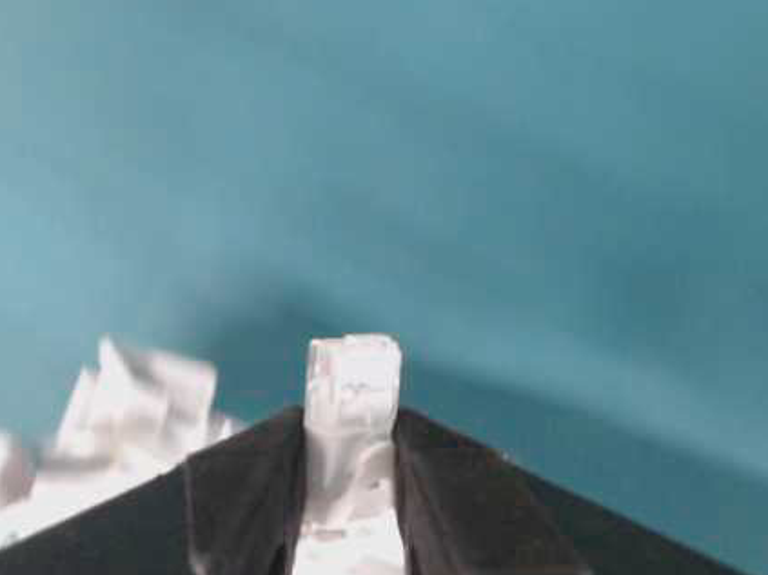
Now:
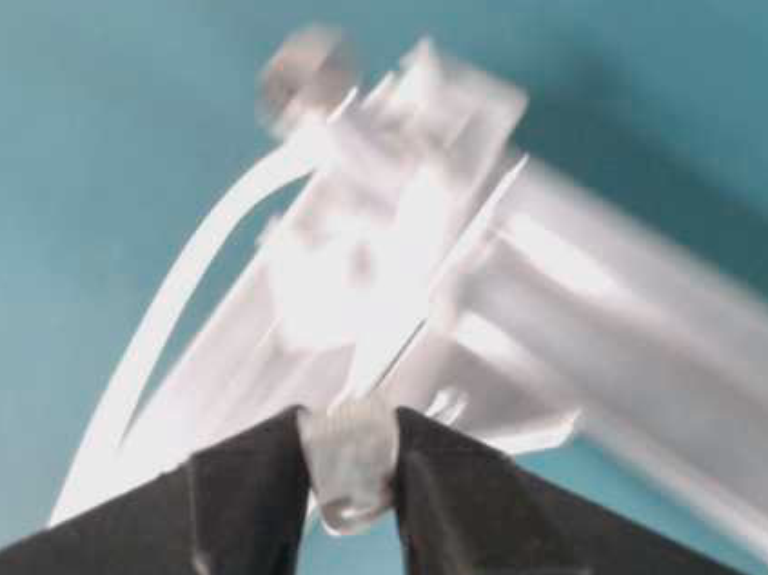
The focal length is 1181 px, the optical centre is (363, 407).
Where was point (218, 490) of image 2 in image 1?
on the gripper
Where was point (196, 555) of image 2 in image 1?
on the gripper
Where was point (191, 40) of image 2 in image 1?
out of view
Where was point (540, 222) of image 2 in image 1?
hidden
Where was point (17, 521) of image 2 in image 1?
out of view
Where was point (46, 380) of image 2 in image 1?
out of view
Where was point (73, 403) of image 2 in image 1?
out of view
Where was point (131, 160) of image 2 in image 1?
out of view
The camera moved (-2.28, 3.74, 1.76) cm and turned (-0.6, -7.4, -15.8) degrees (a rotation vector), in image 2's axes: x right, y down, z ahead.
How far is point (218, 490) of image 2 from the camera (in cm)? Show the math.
In image 1: it moves with the camera, so can't triangulate
Depth ≈ 10.6 cm
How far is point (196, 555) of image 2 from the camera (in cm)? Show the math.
In image 1: it moves with the camera, so can't triangulate
Depth ≈ 9.0 cm
